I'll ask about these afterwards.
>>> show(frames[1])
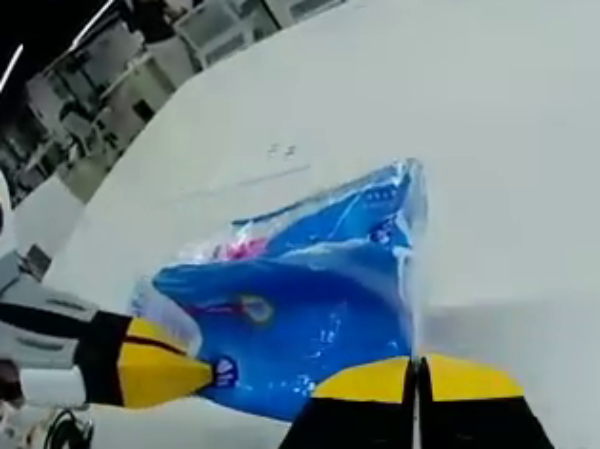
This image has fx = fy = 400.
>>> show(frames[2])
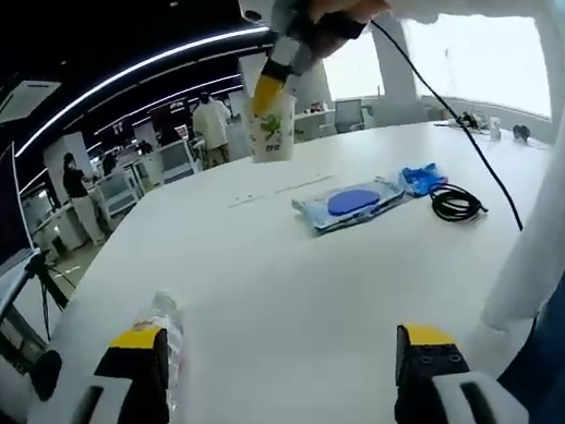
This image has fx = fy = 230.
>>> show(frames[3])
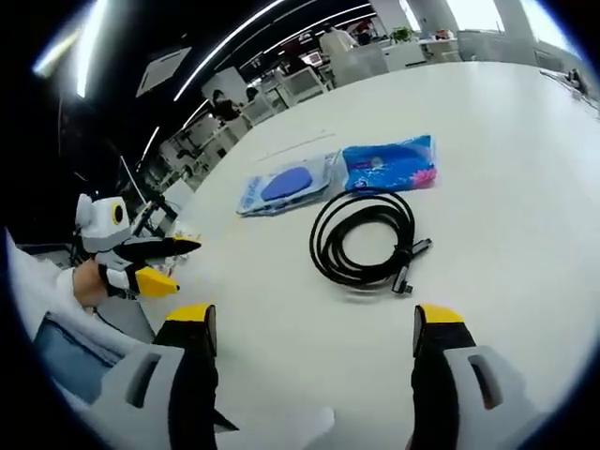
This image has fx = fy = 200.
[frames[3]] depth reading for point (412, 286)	15.3 cm
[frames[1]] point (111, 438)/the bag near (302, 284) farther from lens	Point (111, 438)
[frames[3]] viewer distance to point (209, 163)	448.7 cm
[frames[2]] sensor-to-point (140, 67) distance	319.6 cm
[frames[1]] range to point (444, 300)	22.6 cm
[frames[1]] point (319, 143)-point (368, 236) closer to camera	Point (368, 236)
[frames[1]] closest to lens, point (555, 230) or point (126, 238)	Point (555, 230)
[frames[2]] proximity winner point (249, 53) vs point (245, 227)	Point (245, 227)
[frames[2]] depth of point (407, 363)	6.7 cm
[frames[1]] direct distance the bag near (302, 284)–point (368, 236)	3.4 cm
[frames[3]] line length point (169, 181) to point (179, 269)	555.8 cm
